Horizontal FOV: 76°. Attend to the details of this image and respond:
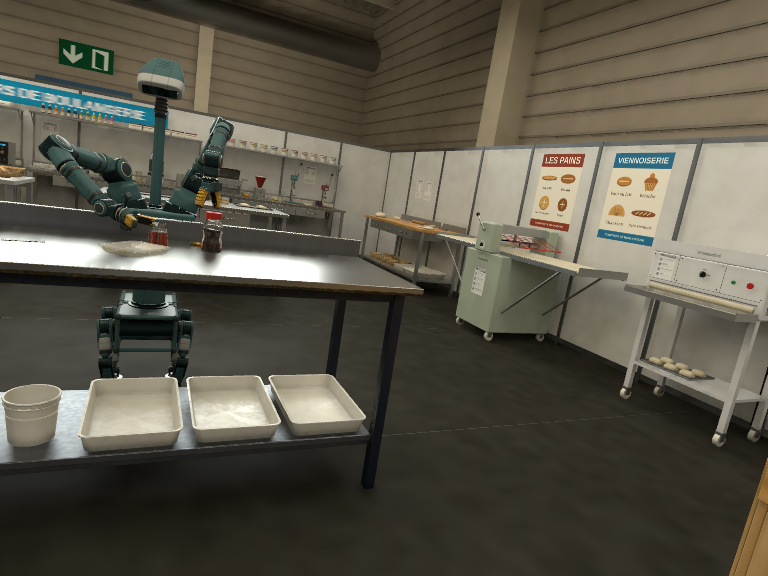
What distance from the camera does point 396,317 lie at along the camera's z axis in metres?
1.999

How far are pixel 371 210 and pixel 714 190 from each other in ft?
20.100

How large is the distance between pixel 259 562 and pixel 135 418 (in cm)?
78.9

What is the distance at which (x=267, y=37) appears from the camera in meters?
11.232

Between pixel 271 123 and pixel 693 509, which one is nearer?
pixel 693 509

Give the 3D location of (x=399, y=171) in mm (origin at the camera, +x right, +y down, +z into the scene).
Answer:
(277, -2085, 8724)

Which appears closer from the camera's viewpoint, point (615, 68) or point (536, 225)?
point (536, 225)

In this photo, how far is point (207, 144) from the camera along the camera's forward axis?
2365mm

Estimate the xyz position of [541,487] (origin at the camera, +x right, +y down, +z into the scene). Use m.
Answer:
(0.766, 0.970, 2.371)

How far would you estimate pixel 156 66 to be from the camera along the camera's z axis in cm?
239.7

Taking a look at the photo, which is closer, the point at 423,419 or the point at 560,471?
the point at 560,471

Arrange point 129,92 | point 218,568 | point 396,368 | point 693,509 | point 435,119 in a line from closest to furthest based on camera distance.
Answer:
point 218,568
point 693,509
point 396,368
point 435,119
point 129,92

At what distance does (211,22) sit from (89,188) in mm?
10611

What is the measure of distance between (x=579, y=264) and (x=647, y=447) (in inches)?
90.83

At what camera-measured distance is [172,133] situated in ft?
24.128

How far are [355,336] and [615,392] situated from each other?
2201 millimetres

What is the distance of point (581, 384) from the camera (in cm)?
400.0

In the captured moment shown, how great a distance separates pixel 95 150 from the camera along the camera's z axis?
718.0cm

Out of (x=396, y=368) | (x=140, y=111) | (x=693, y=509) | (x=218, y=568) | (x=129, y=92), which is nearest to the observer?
(x=218, y=568)

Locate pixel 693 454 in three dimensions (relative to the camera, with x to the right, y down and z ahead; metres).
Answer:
(1.909, 1.027, 3.007)

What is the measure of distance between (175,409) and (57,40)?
1154.3cm

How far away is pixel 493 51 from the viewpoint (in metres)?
7.344

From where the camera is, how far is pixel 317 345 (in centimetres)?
394.5
